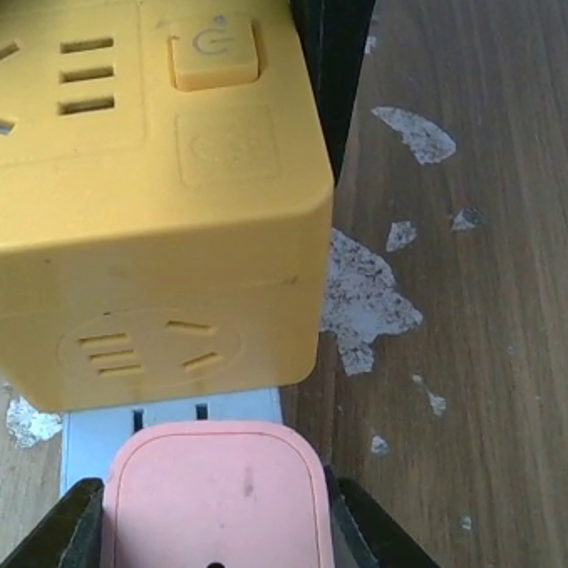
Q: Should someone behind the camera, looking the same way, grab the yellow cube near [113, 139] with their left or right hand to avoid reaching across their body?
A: left
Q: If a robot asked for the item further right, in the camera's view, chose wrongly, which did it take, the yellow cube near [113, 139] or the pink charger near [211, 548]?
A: the yellow cube
